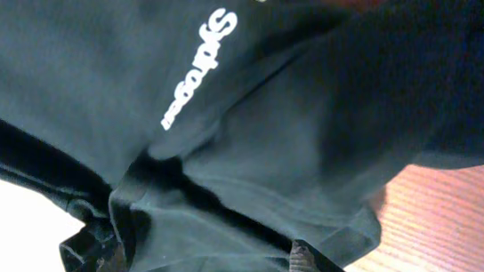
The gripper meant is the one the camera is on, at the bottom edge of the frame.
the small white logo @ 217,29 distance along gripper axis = 3.0 inches.
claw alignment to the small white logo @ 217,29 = 0.2 inches right, then 2.8 inches up.
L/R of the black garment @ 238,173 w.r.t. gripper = Right.
